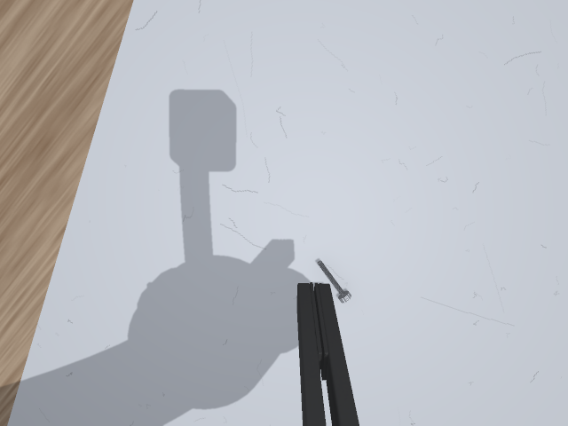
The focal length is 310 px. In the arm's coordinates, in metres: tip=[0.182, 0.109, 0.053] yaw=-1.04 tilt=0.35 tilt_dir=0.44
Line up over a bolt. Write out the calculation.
Bolt: pixel (343, 294)
Spot straight below the gripper: (300, 260)
Gap right in the image ≈ 0.024 m
Gap up in the image ≈ -0.018 m
Image right, in the arm's axes = (cos(yaw), sin(yaw)) = (cos(-1.04), sin(-1.04)) = (0.506, -0.862)
Image up, in the arm's axes = (-sin(yaw), cos(yaw)) = (0.862, 0.506)
Move = gap right × image right + gap up × image up = 0.024 × (0.506, -0.862) + (-0.018) × (0.862, 0.506) = (-0.003, -0.030) m
Target = tip + move = (0.182, 0.109) + (-0.003, -0.030) = (0.179, 0.079) m
Distance to move = √((-0.003)² + (-0.030)²) = 0.030 m
Already lined up (within 0.02 m)? 0.030 ≥ 0.02, so no
